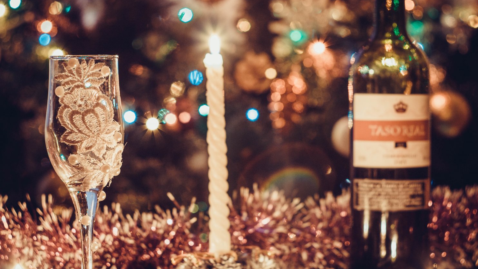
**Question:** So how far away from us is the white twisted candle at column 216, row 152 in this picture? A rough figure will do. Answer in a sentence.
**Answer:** From the lens, the white twisted candle at column 216, row 152 is about 0.84 m away.

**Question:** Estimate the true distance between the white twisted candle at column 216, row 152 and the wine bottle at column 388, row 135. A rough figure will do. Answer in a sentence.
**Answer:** Measured point to point, the white twisted candle at column 216, row 152 and the wine bottle at column 388, row 135 are 0.16 m apart.

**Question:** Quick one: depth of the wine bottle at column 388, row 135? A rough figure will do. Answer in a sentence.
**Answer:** The wine bottle at column 388, row 135 has a depth from the camera of 0.88 m.

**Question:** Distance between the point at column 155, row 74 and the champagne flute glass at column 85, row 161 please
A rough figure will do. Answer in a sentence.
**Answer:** The distance from the point at column 155, row 74 to the champagne flute glass at column 85, row 161 is 0.42 m.

